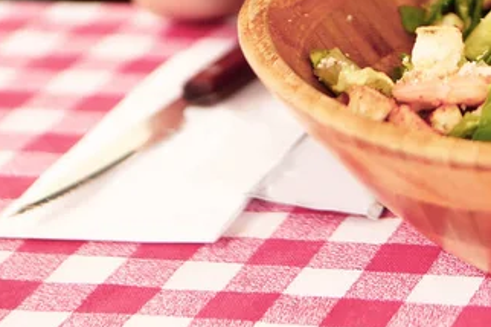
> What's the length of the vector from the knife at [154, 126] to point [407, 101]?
approx. 15.3 cm
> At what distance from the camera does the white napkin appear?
approx. 72.8 cm
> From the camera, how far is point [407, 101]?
approx. 64.9 cm
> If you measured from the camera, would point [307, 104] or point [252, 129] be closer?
point [307, 104]
